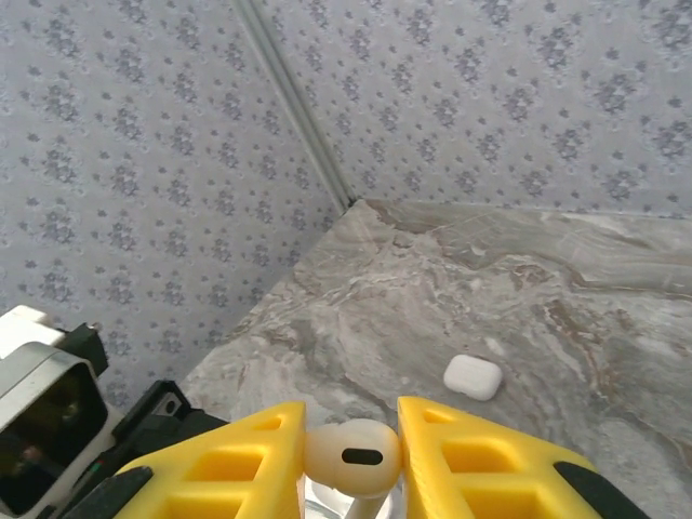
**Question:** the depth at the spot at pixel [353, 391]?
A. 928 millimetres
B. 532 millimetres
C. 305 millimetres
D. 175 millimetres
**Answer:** B

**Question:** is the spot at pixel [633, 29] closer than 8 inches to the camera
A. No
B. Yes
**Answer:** A

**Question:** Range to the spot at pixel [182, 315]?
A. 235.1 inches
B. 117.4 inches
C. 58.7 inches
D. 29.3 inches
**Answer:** D

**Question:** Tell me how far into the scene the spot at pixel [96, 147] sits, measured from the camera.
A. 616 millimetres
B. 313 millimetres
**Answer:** A

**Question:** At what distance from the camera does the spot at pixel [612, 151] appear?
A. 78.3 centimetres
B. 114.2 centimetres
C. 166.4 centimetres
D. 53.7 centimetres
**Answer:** D

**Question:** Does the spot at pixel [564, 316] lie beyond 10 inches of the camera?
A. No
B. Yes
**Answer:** B

